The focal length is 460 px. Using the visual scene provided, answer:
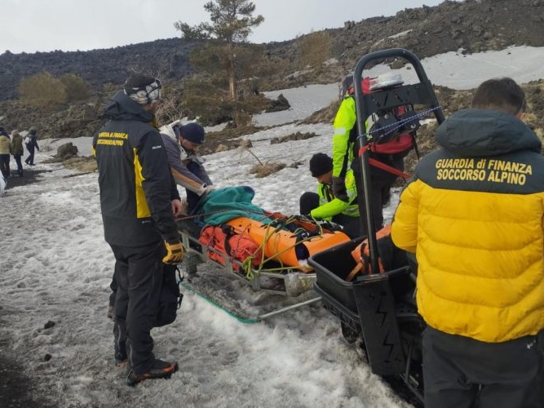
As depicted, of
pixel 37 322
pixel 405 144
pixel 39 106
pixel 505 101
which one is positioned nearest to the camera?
pixel 505 101

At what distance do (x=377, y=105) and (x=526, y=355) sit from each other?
1.52 meters

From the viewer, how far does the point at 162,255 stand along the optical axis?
3363 millimetres

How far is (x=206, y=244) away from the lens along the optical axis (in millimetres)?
4583

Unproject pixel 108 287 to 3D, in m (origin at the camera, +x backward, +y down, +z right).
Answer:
(-5.15, 0.91, -1.78)

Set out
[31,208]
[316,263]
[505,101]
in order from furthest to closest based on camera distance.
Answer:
[31,208], [316,263], [505,101]

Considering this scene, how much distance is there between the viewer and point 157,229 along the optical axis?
10.4ft

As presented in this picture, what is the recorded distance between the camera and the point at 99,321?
173 inches

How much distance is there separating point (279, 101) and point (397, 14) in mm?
29582

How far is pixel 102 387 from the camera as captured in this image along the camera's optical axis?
337cm

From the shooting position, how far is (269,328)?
12.7 ft

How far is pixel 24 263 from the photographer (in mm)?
6113

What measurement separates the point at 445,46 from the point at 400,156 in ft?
121

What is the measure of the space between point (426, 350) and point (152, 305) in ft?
6.60

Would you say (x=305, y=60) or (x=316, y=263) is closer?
(x=316, y=263)

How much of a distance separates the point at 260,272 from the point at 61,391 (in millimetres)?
1680

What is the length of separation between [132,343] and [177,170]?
1.91 metres

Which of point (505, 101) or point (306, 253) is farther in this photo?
point (306, 253)

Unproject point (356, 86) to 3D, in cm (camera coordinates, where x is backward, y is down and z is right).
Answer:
(-261, -66, 48)

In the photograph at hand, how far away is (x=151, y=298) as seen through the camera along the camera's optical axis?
10.8 feet

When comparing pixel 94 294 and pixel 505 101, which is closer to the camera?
pixel 505 101

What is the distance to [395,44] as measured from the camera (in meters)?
39.1

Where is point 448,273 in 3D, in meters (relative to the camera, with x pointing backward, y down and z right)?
(-1.82, 0.28, 0.71)
